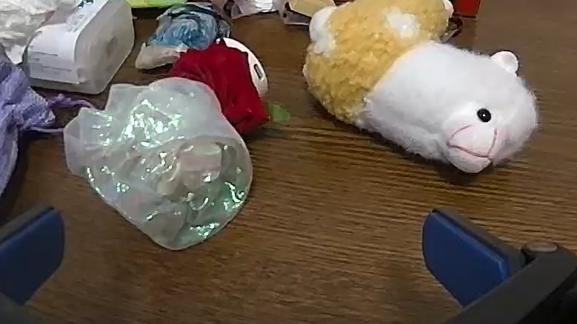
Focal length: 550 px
From what you can see, is the wrapper too wide to fit between fingers opened to 4 cm? Answer yes or no. Answer: yes
one word, left or right: which side of the alpaca is the wrapper on in the picture? Answer: left
Answer down or up: on screen, which way is the alpaca from the wrapper? Answer: up
